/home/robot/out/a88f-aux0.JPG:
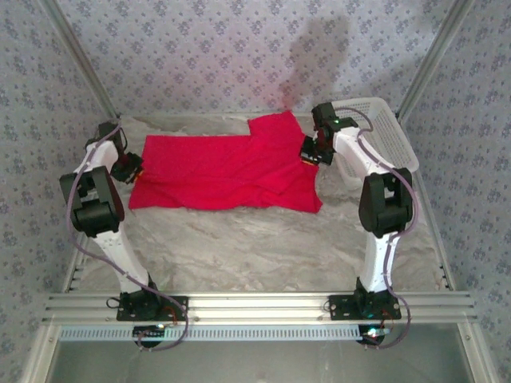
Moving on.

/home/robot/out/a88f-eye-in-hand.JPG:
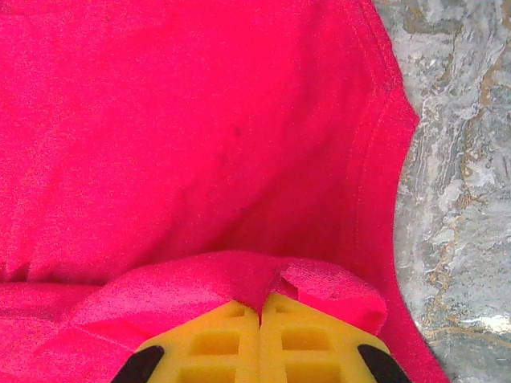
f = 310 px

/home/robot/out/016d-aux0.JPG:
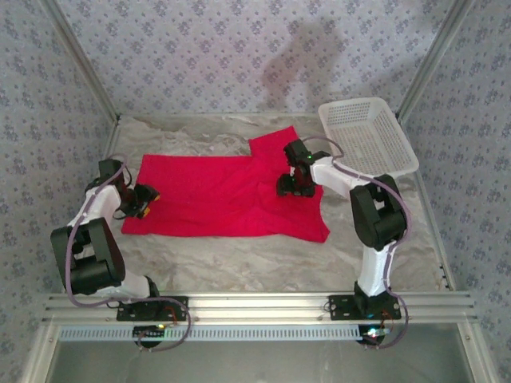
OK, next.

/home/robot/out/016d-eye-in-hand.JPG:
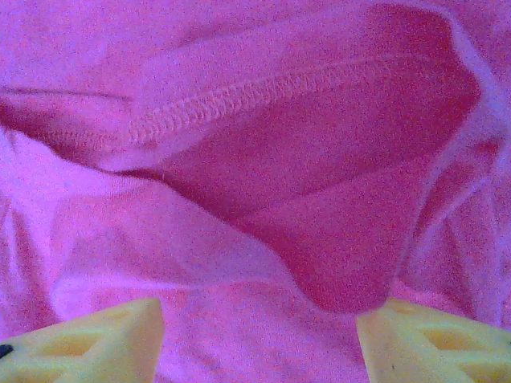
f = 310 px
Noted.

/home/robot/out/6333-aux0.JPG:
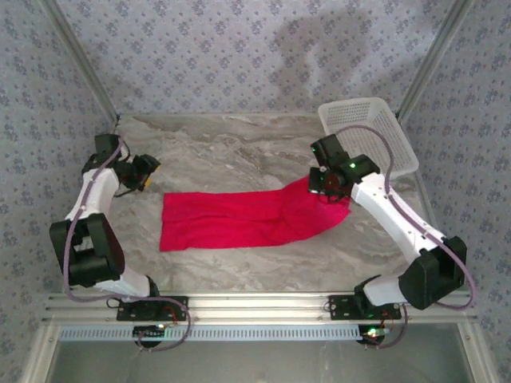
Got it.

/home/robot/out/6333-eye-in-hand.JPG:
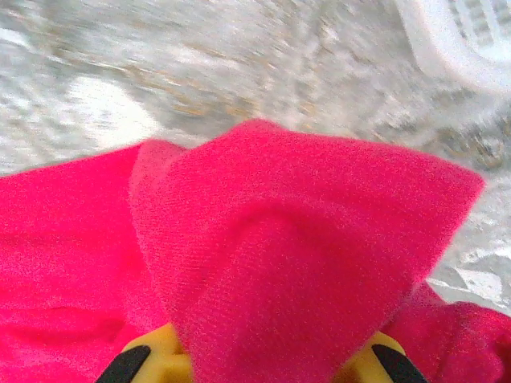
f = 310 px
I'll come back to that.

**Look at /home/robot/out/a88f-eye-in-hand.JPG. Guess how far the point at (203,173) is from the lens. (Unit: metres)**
Somewhere near 0.196 m.

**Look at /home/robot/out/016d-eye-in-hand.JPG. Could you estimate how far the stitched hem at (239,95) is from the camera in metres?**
0.103 m from the camera.

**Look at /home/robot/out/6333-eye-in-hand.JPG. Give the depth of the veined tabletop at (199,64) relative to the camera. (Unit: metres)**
Estimated at 0.256 m.

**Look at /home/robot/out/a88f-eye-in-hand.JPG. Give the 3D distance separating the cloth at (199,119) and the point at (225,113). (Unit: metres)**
Around 0.017 m.

